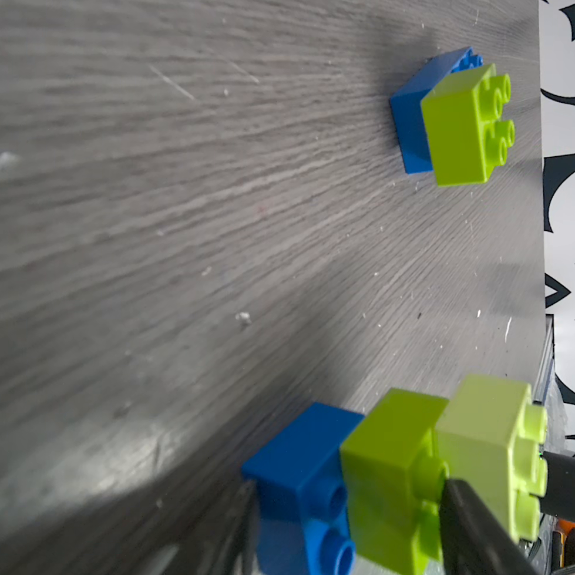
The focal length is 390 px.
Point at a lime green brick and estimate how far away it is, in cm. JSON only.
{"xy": [470, 137], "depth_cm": 12.9}
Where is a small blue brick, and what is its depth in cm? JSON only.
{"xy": [306, 548], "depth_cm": 8.2}
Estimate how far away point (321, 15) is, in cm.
11.0
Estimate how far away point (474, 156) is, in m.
0.13
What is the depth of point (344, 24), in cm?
12.0
